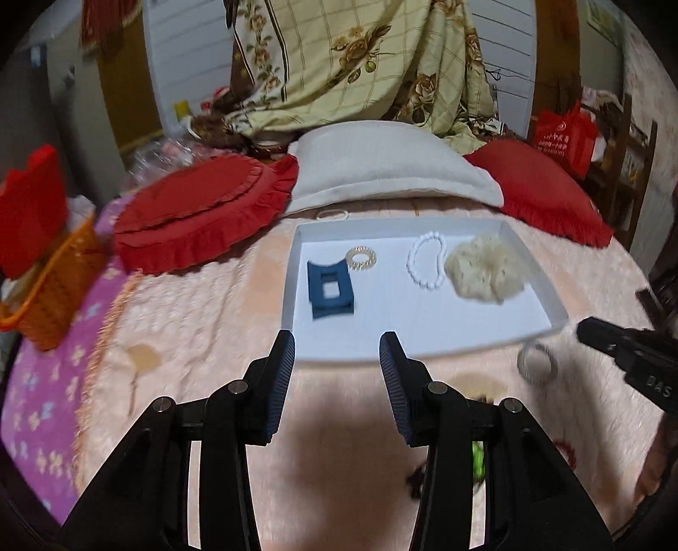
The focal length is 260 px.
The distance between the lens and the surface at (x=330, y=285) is 0.32 metres.
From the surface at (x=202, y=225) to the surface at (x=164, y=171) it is 0.58 metres.
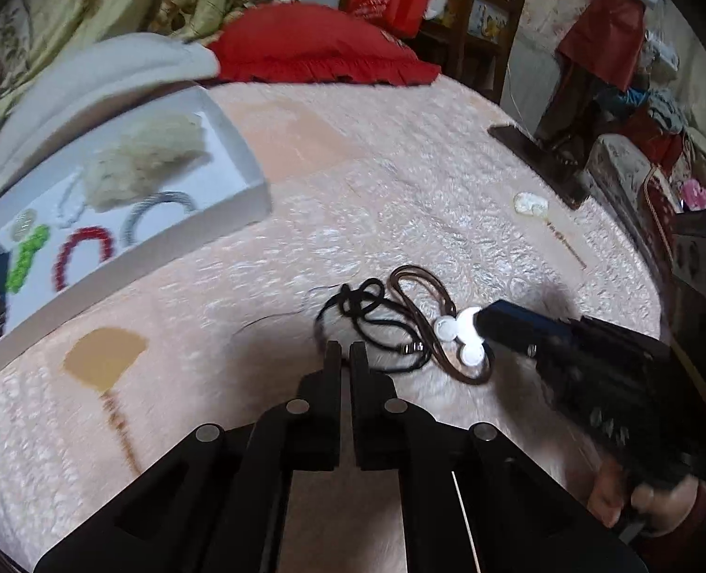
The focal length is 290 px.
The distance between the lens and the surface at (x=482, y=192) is 0.25 metres.
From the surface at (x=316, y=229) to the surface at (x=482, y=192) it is 0.17 metres.
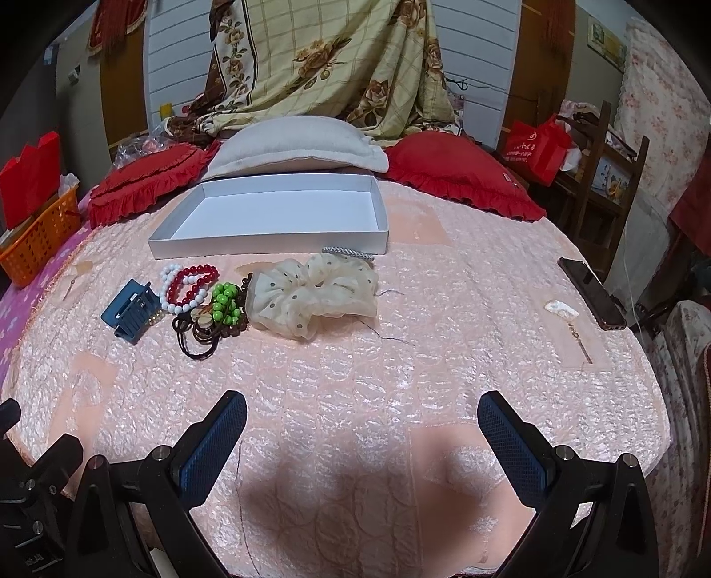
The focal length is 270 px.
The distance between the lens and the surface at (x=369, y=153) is 0.49 metres.
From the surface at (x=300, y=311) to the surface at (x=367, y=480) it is 0.14 metres.
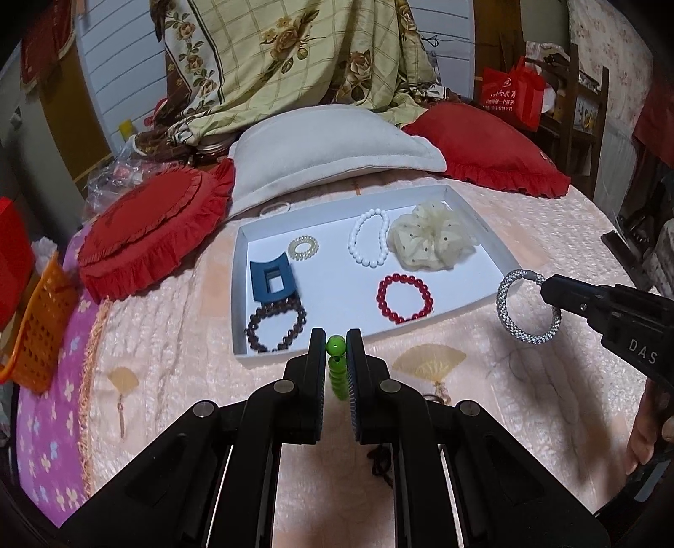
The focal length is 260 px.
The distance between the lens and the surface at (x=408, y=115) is 0.80 metres.
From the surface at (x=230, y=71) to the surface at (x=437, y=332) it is 1.00 metres.
